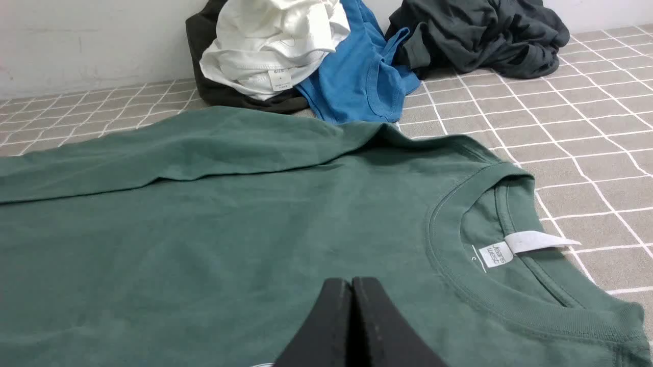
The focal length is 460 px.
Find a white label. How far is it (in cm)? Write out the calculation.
Pixel: (495, 254)
Endpoints: (483, 259), (510, 250)
Apparent size = √((510 − 483)² + (259 − 250)²) = 28 px
Physical size ≈ 2.2 cm
Depth = focal length × physical size ÷ apparent size = 460 × 2.2 ÷ 28 = 36.1 cm
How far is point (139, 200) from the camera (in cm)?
46.0
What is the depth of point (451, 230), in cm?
36.1
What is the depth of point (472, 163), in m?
0.423
